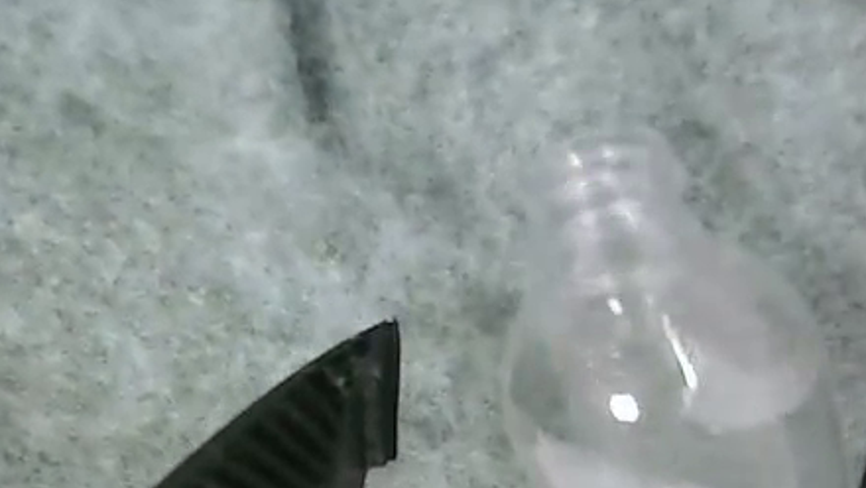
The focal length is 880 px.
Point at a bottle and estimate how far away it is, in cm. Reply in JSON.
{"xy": [672, 414], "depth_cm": 13.9}
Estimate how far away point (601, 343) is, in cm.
13.9
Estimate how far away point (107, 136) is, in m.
0.13
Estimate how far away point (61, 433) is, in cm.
16.0
